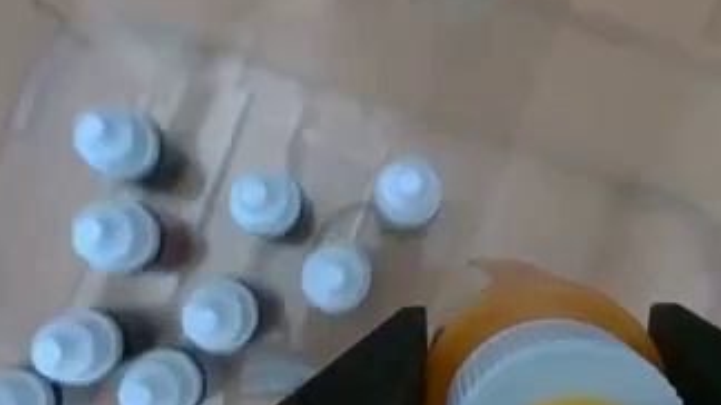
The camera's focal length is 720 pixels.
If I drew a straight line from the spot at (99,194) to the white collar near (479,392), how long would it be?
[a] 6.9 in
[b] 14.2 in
[a]
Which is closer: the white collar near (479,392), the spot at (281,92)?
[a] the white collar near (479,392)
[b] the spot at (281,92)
[a]
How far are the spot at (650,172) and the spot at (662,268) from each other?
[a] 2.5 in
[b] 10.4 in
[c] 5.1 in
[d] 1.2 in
[d]
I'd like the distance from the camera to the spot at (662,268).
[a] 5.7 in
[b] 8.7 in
[b]
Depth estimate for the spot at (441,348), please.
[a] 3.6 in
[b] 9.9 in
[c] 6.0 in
[a]
